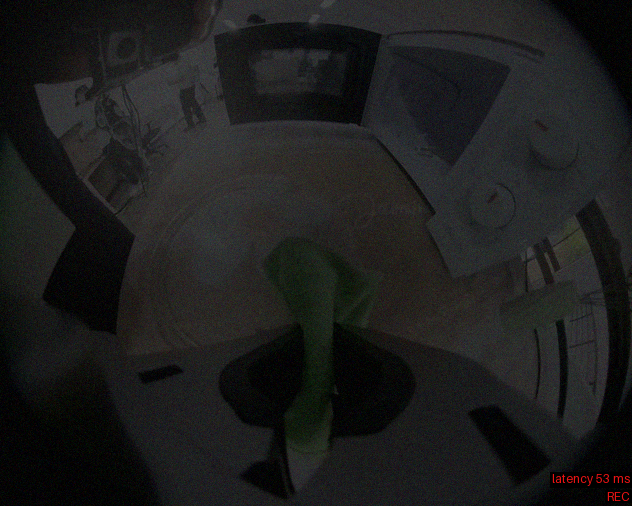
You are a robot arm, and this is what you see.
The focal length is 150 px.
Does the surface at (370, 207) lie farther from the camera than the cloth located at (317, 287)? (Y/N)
Y
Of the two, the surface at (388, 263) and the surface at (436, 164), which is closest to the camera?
Looks like the surface at (388, 263).
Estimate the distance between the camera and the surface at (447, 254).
Approximately 0.140 m.
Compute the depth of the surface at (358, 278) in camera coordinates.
Depth: 0.117 m.
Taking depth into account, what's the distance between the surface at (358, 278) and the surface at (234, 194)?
Roughly 0.195 m in a straight line.
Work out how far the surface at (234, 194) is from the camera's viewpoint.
Somewhere near 0.187 m.
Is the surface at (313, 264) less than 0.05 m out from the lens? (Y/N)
N
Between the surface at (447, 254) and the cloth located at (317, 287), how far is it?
I'd say 0.155 m.
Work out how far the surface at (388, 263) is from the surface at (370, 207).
0.084 m
